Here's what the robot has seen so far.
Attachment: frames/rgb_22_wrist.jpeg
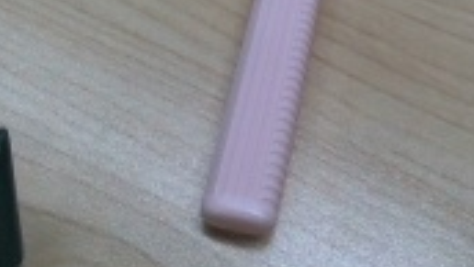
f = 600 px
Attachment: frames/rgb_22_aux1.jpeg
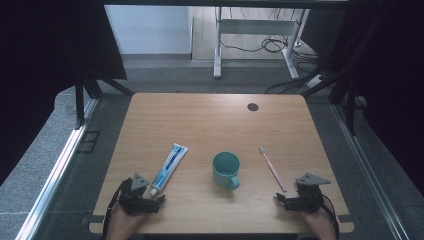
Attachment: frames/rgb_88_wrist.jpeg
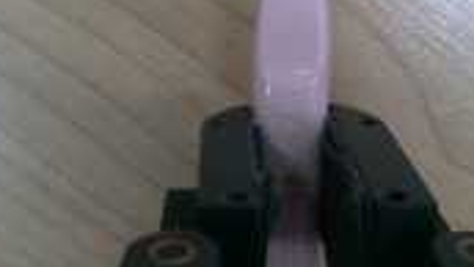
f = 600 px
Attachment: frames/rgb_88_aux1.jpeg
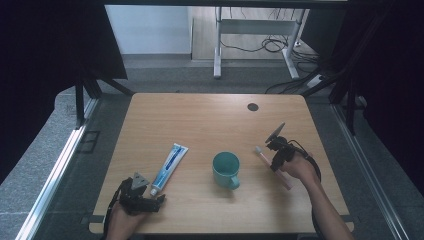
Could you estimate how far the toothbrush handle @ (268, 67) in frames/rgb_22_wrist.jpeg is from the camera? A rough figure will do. It's 11 centimeters away.
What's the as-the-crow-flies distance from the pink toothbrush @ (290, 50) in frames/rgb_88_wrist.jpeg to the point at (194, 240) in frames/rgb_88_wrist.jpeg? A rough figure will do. That's roughly 3 centimeters.
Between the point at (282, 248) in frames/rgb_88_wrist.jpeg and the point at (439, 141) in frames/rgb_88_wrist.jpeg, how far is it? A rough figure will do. My estimate is 4 centimeters.
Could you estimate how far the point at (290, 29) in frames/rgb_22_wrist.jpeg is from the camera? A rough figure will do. Estimated at 11 centimeters.
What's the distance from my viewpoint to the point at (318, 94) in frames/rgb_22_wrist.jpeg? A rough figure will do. 11 centimeters.
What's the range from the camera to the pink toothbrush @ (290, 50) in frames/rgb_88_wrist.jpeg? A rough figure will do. The pink toothbrush @ (290, 50) in frames/rgb_88_wrist.jpeg sits about 9 centimeters away.
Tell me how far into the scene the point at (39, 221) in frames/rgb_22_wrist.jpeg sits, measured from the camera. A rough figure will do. It's about 10 centimeters away.
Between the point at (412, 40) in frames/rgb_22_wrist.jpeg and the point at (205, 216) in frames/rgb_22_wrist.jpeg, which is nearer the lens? the point at (205, 216) in frames/rgb_22_wrist.jpeg
